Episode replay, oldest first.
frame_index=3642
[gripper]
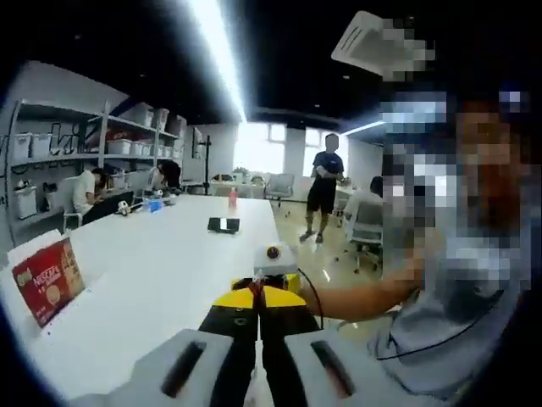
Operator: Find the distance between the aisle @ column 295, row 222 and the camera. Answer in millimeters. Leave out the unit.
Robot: 3864
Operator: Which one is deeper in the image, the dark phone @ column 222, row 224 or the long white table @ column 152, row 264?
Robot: dark phone
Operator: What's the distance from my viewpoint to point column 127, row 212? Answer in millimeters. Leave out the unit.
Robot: 952
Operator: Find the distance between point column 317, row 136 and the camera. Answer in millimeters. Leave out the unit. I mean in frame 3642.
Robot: 4905
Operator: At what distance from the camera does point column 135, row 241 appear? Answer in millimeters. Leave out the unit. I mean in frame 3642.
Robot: 656
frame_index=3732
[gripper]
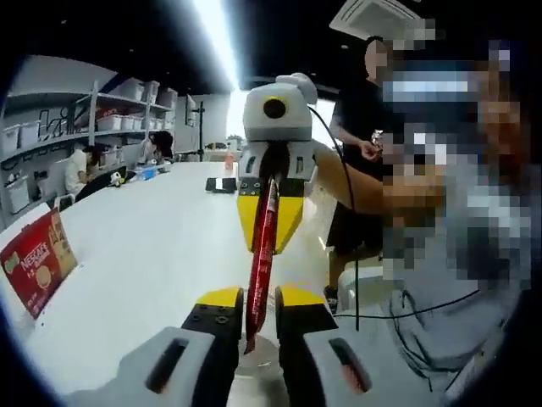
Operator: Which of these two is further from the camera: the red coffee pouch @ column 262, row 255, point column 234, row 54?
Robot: point column 234, row 54
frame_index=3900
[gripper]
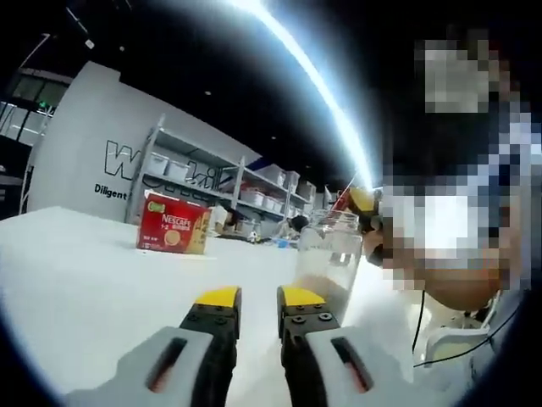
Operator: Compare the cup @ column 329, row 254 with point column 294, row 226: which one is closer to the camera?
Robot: cup @ column 329, row 254
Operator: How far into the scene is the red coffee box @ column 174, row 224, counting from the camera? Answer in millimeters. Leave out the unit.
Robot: 509
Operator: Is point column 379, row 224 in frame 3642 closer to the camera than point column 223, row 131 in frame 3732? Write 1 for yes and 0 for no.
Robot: 1
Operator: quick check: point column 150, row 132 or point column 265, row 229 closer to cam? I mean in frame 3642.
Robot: point column 265, row 229
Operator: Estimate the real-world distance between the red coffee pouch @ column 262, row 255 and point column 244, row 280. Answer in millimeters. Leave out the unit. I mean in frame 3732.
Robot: 257
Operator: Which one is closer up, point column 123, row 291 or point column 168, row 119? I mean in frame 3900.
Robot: point column 123, row 291
